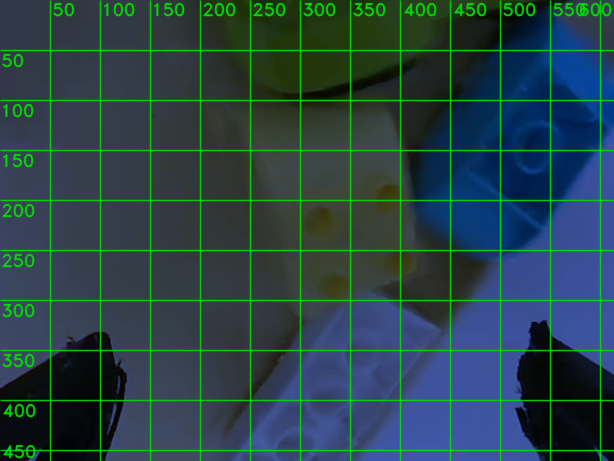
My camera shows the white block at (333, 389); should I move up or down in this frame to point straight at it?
down
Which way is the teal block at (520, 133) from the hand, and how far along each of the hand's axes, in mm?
right 48 mm, then up 34 mm, then forward 39 mm
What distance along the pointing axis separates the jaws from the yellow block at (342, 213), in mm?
roughly 22 mm
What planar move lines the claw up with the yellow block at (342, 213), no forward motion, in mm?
right 6 mm, then up 21 mm
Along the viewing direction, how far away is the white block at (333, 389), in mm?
roughly 130 mm
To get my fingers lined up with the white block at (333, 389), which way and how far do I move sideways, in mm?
right 5 mm
